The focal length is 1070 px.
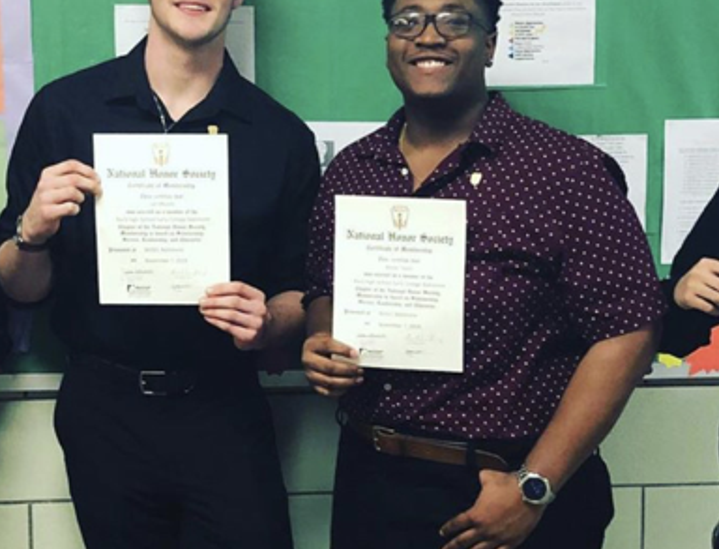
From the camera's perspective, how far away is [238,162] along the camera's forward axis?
71.3 inches

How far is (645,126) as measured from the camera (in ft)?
6.82

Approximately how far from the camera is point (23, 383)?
6.60 feet

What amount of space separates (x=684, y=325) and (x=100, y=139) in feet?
3.14

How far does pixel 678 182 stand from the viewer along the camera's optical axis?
6.88ft

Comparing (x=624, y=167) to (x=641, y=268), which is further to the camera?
(x=624, y=167)

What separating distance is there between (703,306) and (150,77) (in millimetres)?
978

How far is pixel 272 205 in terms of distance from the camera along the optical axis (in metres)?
1.81

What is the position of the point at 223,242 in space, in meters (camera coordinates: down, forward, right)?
(-0.05, 1.67, -0.21)

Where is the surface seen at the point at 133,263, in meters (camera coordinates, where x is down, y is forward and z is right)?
(-0.02, 1.66, -0.35)

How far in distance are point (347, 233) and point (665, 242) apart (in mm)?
789

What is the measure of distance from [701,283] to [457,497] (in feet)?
1.62

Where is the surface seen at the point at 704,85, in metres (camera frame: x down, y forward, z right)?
(-0.36, 2.08, 0.66)

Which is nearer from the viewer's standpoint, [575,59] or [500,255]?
[500,255]

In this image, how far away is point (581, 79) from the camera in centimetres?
205

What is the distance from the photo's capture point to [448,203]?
61.6 inches

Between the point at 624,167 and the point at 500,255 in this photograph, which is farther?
the point at 624,167

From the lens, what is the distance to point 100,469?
1786mm

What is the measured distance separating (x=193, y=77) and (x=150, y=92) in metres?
0.08

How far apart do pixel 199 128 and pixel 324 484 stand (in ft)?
2.47

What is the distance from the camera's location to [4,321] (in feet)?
6.19
